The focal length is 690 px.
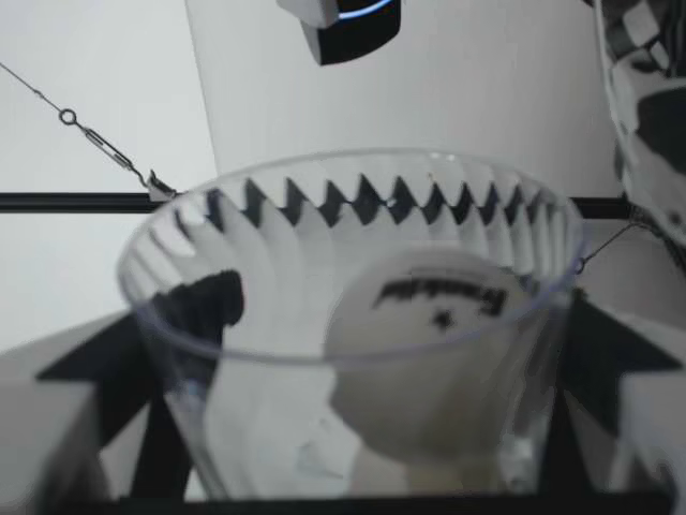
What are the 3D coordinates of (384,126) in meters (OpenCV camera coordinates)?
(0.023, -0.147, 0.790)

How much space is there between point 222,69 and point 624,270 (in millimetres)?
503

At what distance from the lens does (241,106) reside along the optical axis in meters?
0.77

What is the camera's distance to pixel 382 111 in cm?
78.5

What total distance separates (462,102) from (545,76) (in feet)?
0.33

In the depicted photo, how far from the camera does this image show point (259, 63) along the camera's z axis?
75.3cm

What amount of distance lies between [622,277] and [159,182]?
0.53 m

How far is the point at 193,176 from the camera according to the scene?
2.540 feet

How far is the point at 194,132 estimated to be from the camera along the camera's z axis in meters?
0.76

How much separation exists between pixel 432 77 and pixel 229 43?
0.750 ft

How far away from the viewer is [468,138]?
810mm

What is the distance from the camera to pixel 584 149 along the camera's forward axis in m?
0.82

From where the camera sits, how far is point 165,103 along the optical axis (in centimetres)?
74.8

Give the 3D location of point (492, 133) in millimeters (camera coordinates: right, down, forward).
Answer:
(151, -142, 809)

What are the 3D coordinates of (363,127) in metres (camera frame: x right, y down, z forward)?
(-0.001, -0.146, 0.788)

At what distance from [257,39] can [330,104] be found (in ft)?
0.35

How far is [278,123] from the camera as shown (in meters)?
0.78

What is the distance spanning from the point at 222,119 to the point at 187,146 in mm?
50
